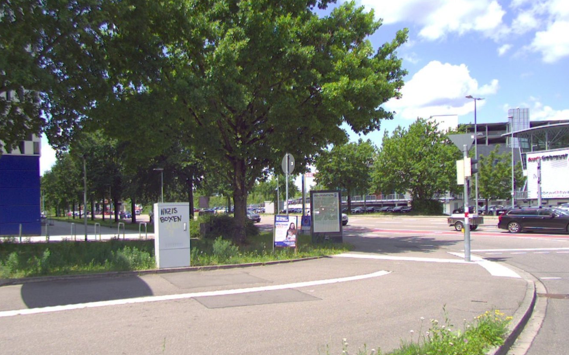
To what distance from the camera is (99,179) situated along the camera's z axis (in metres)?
49.6

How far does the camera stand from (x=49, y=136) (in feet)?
41.2

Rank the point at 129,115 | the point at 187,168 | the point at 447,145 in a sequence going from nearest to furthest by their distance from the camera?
1. the point at 129,115
2. the point at 187,168
3. the point at 447,145

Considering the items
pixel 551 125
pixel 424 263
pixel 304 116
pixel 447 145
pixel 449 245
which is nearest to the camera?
pixel 424 263

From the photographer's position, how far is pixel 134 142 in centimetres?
1643

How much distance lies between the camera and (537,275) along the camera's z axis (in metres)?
11.0

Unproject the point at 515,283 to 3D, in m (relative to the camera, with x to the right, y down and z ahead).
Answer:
(4.33, 1.95, 8.67)

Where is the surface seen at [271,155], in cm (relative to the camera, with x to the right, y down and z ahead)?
(-59, -86, 1785)

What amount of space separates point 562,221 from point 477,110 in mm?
16886

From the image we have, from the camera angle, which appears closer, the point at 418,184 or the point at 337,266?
the point at 337,266

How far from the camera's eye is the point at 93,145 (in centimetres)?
5018

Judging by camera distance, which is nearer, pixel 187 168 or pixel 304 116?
pixel 304 116

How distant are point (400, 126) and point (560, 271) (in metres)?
51.7

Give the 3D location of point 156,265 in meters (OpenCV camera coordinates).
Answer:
(-2.86, 1.89, 9.23)

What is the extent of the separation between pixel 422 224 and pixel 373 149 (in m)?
31.2

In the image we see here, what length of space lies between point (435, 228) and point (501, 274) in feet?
70.9

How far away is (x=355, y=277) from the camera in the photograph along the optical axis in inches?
356

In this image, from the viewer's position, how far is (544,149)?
65644 millimetres

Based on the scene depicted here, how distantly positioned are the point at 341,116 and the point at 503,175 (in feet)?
139

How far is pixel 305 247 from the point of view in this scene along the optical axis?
1600 cm

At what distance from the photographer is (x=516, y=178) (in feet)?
159

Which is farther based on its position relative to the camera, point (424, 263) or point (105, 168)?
point (105, 168)

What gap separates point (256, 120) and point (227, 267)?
37.3 ft
